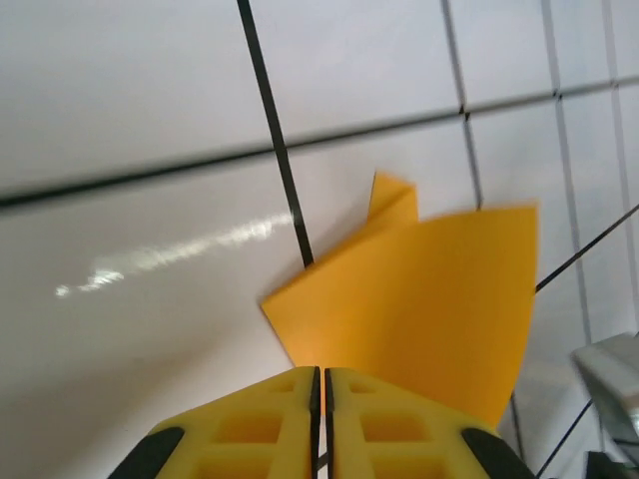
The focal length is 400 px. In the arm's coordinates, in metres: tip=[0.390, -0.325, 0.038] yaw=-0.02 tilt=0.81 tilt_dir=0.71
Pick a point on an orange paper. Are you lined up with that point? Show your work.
Orange paper: pixel (419, 300)
Spot straight below the gripper: (264, 361)
Error right in the image ~ 0.063 m
Error up in the image ~ 0.014 m
Image right, in the arm's axes = (cos(yaw), sin(yaw)) = (cos(-0.02), sin(-0.02)) = (1.000, -0.020)
Image up, in the arm's axes = (-sin(yaw), cos(yaw)) = (0.020, 1.000)
Move = error right * image right + error up * image up = 0.063 * (1.000, -0.020) + 0.014 * (0.020, 1.000) = (0.063, 0.013) m
Target = tip + move = (0.390, -0.325) + (0.063, 0.013) = (0.453, -0.312) m
Distance to move = sqrt(0.063**2 + 0.013**2) = 0.064 m
Lined up (within 0.02 m)? 0.064 >= 0.02, so no
